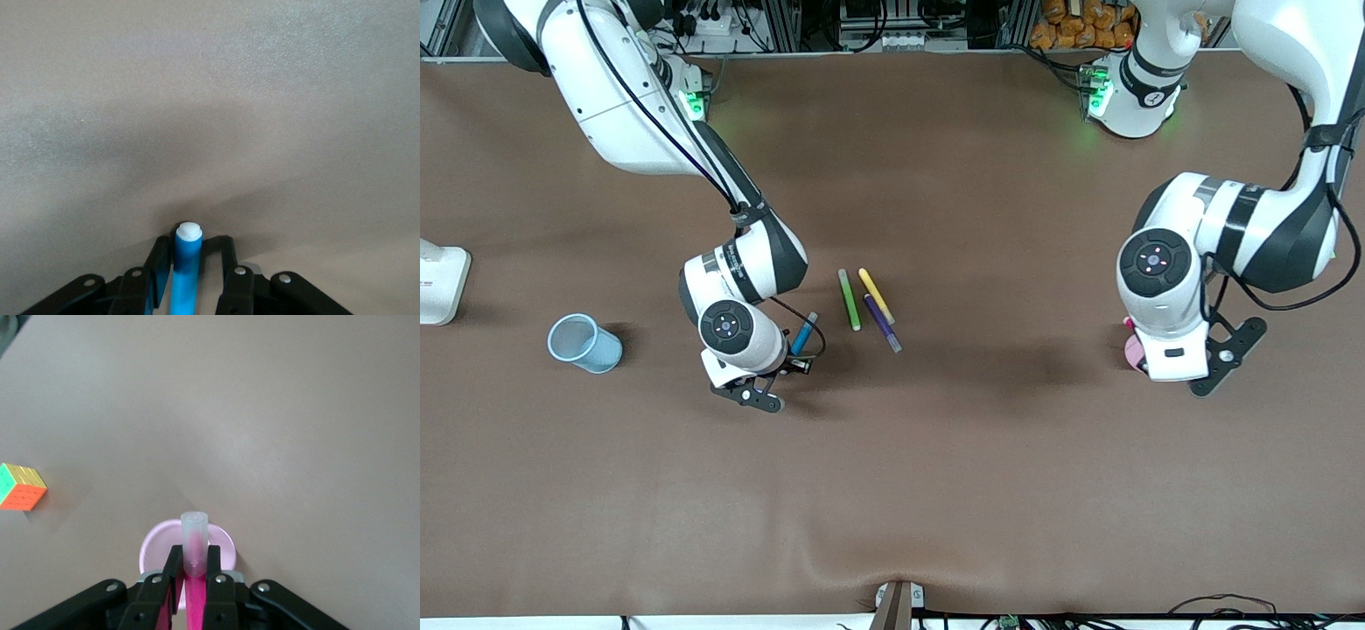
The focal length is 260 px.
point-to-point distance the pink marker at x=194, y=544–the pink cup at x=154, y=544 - 17.4 centimeters
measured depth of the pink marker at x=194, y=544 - 14.4 centimeters
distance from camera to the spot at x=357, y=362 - 33.6 centimeters
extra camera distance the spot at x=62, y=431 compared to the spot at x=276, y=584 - 39.2 centimeters
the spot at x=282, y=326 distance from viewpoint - 38.2 centimeters
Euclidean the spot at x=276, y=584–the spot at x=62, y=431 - 52.8 centimeters
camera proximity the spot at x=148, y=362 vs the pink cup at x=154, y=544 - the pink cup at x=154, y=544
